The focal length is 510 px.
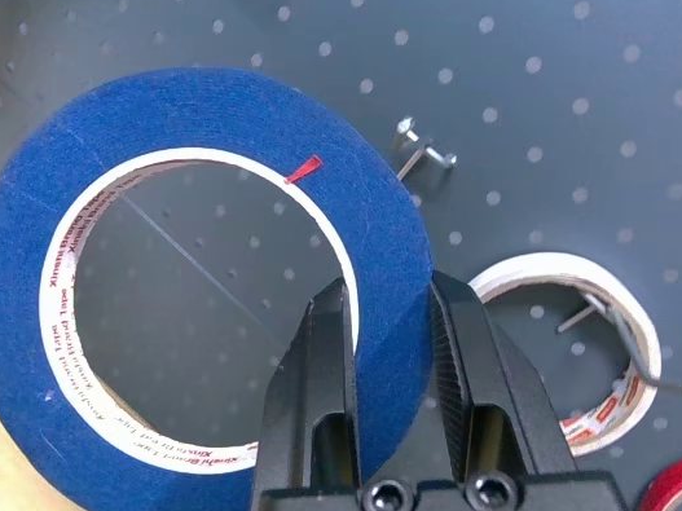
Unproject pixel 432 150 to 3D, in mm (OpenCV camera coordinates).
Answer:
(44, -50, 244)

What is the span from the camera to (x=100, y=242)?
0.337 metres

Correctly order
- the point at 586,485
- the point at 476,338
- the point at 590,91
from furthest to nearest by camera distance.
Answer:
the point at 590,91, the point at 476,338, the point at 586,485

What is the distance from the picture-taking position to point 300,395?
0.302 feet

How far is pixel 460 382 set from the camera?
0.299 feet

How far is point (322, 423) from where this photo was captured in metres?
0.086

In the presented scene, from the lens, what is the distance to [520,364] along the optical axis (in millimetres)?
95

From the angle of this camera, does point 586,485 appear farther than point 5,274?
No

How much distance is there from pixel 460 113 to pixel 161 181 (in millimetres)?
178

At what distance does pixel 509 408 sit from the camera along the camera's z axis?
0.084 metres

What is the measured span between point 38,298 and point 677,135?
23.9 centimetres

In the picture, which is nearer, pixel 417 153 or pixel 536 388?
pixel 536 388

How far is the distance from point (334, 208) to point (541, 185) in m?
0.143

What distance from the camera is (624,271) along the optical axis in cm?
23.0

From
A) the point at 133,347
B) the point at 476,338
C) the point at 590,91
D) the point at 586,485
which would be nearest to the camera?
the point at 586,485

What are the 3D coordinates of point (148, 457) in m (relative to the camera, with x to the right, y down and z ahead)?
(-0.052, 0.055, 0.138)

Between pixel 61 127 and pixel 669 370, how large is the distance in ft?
0.876

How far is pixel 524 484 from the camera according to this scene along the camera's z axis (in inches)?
2.51

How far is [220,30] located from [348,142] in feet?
0.566

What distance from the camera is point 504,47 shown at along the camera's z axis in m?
0.220

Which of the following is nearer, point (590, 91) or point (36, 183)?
point (36, 183)

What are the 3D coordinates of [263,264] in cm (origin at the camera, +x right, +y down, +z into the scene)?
(-4.5, 0.5, 30.0)
